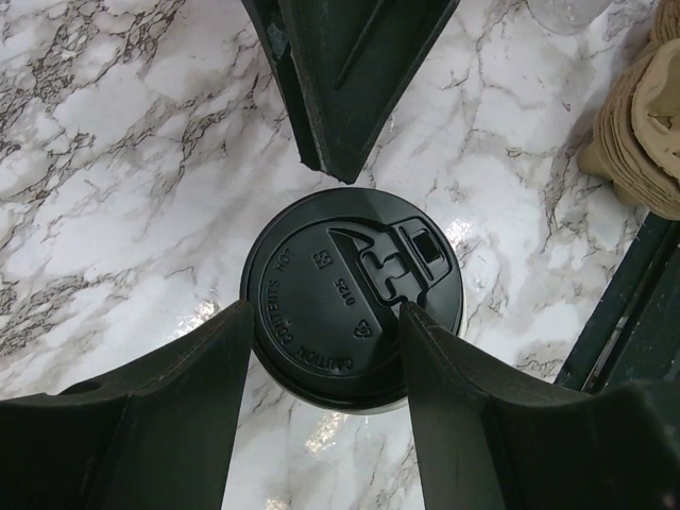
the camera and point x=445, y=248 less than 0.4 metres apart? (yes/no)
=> Yes
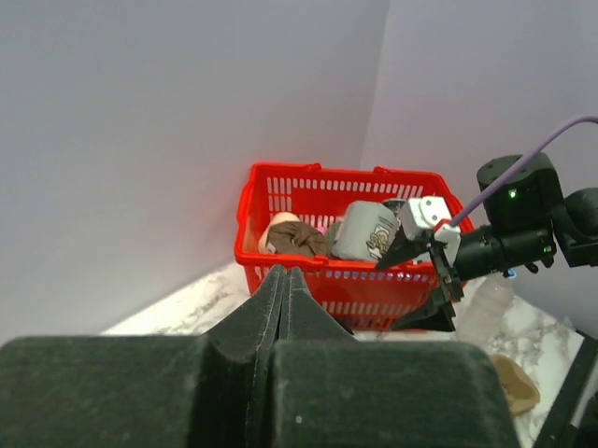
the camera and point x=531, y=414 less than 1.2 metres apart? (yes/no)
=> Yes
